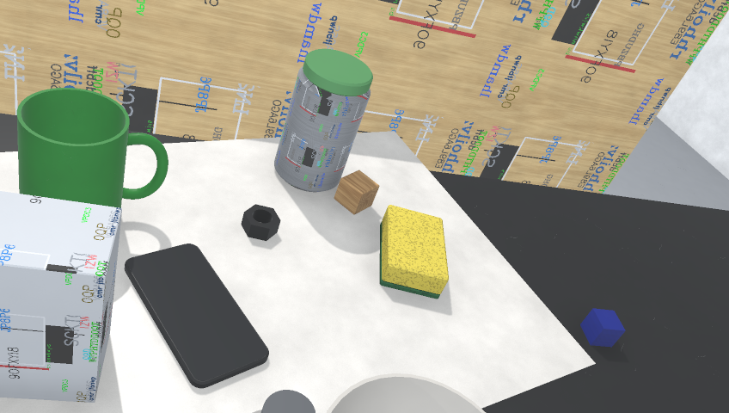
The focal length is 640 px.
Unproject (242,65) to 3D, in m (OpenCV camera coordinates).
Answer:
(-0.184, -0.212, 0.962)

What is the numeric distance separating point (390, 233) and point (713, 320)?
42.2cm

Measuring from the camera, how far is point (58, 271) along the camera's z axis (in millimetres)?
367

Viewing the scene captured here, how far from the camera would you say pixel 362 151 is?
810mm

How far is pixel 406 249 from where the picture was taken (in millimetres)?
638

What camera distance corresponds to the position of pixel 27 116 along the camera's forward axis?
52.3 centimetres

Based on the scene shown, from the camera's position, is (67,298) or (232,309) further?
(232,309)

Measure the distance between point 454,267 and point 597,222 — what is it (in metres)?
0.27

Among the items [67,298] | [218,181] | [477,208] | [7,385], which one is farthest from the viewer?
[477,208]

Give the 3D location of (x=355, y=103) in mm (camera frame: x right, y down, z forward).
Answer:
(-9, -104, 646)

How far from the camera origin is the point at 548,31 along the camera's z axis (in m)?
1.03

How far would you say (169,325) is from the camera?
20.11 inches

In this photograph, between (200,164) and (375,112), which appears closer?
(200,164)

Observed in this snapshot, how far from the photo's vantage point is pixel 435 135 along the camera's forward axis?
3.686 ft

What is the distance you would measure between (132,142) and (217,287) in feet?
0.47

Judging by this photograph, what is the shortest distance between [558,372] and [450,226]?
20.7 centimetres

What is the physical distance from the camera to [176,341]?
1.646 ft
